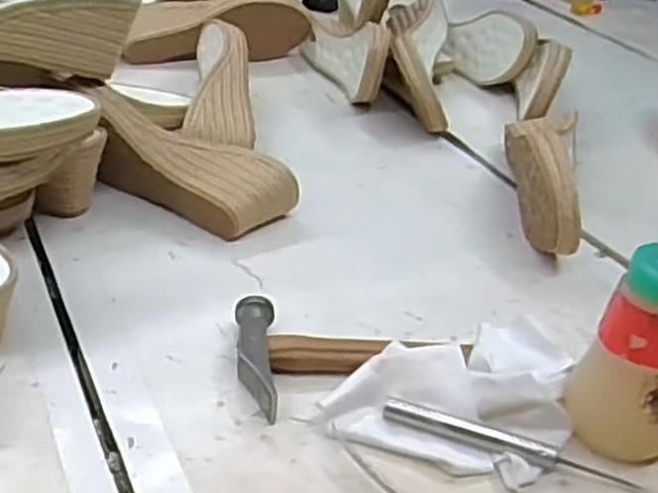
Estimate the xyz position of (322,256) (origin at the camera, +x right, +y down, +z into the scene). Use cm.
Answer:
(-0.6, 0.8, 63.0)

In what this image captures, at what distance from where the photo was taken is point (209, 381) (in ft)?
1.61

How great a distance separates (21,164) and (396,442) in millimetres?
305

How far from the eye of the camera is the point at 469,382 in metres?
0.47

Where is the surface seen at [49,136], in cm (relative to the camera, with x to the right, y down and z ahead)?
(-18.9, -7.5, 51.0)

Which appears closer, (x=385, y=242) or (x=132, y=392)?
(x=132, y=392)

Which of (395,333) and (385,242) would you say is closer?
(395,333)

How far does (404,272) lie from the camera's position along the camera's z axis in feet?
2.07

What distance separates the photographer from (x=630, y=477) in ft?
1.54

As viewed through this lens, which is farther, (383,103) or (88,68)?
(383,103)

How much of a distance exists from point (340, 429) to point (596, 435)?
153 mm

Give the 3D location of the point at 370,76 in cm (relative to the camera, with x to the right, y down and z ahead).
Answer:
(4.2, -17.5, 80.4)

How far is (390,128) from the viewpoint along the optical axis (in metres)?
0.84

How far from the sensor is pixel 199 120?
0.69 metres

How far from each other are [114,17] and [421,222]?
12.23 inches

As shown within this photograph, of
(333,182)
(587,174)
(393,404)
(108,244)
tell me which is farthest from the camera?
(587,174)

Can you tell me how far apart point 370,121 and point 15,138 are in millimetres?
437

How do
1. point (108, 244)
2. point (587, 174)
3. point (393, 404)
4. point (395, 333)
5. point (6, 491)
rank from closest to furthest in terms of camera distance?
point (6, 491), point (393, 404), point (395, 333), point (108, 244), point (587, 174)

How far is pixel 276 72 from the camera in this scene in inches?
36.93

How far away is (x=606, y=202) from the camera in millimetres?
769

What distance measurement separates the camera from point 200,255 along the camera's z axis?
1.983 feet

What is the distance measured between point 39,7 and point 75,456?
0.35m

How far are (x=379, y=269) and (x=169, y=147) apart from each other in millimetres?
201
